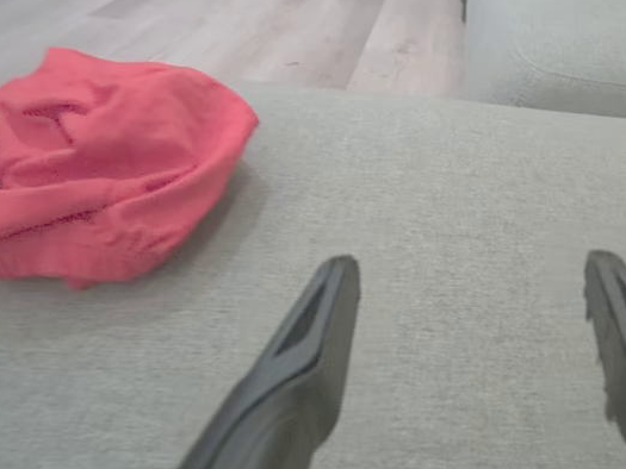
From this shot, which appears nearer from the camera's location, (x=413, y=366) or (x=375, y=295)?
(x=413, y=366)

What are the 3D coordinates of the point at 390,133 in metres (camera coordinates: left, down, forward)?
(-0.053, -0.069, 0.400)

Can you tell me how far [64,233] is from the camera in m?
0.269

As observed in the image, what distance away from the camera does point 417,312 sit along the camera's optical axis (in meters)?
0.258

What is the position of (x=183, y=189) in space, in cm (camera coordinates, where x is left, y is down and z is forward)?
(5.4, -2.0, 27.6)

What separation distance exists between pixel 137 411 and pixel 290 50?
143.1 centimetres

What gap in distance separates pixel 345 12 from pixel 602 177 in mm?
1629

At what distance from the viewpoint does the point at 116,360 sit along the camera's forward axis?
0.839ft

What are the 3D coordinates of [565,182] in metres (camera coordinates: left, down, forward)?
(-0.153, -0.032, 0.335)

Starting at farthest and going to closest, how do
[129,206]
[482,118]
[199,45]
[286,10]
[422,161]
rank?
[286,10]
[199,45]
[482,118]
[422,161]
[129,206]

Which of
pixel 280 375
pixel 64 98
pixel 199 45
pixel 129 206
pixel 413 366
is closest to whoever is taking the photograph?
pixel 280 375

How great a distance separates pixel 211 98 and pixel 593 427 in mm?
246

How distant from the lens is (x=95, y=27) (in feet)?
5.415

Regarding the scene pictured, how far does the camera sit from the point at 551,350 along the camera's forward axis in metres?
0.235

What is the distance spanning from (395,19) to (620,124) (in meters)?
1.489

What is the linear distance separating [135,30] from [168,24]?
8.9cm

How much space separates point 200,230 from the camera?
0.316 meters

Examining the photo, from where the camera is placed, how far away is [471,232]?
0.299 metres

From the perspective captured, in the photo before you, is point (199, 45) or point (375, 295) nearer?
point (375, 295)

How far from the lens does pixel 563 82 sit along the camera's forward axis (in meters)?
0.621

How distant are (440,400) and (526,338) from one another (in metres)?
0.049

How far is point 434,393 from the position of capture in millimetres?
226

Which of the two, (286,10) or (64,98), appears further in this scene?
(286,10)
